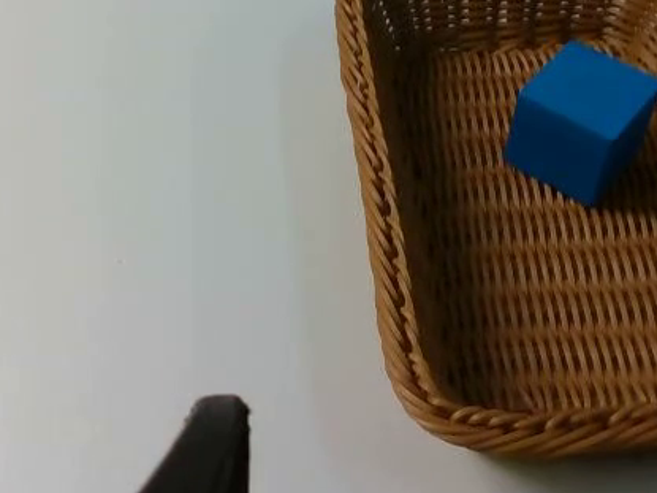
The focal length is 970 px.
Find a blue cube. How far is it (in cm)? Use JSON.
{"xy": [580, 121], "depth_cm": 45.8}
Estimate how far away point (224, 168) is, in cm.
53.2
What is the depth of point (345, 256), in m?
0.491
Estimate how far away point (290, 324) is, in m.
0.466
